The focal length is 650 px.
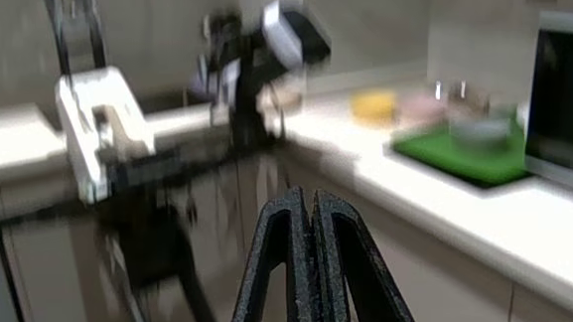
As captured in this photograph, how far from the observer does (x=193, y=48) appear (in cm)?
209.4

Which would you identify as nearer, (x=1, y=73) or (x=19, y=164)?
(x=19, y=164)

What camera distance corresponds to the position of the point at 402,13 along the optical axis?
1.779m

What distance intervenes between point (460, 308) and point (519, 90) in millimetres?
701

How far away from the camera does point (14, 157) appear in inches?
59.51

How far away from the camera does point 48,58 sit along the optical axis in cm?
188.5

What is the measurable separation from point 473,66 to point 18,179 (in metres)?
1.154

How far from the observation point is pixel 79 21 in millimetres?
1314

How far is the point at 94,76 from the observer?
135.9cm

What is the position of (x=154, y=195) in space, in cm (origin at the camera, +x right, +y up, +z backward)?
(-26.2, -7.0, -127.8)

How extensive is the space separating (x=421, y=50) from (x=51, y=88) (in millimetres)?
1062

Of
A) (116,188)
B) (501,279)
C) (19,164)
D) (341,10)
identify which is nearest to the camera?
(501,279)

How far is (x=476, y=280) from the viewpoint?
1038mm

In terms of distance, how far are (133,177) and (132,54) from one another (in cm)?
89.8

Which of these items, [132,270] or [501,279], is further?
[132,270]

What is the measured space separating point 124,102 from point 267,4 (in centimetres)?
62.7

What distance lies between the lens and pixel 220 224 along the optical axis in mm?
1800

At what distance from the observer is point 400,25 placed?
70.41 inches

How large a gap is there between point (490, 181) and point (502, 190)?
2.9cm

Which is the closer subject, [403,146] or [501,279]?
[501,279]

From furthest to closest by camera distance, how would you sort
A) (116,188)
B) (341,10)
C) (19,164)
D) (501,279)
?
(341,10) > (19,164) > (116,188) > (501,279)

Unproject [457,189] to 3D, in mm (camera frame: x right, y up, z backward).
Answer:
(296, -53, -1144)

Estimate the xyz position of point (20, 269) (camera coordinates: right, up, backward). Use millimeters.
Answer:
(-683, -279, -1607)
